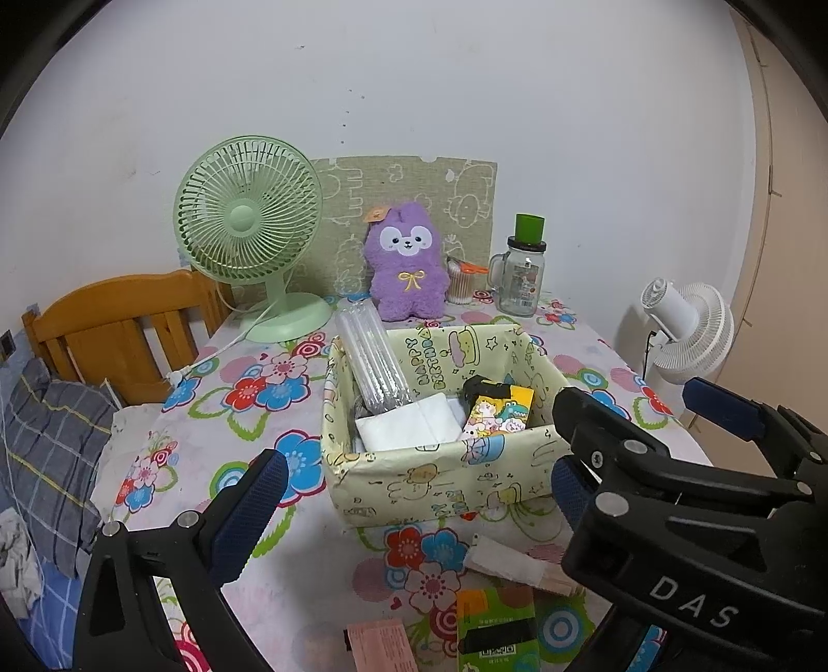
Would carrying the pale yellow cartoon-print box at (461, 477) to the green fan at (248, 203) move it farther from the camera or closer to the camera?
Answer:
Farther
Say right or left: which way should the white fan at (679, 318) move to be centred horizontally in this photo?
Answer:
Left
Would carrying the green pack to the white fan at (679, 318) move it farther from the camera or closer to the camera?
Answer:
Farther
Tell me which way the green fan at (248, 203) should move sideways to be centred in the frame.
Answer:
Right
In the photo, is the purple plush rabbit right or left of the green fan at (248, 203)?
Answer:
Right
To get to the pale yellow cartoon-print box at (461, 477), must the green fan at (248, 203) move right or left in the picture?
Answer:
Right
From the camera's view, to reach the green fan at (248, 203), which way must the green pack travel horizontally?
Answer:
Left
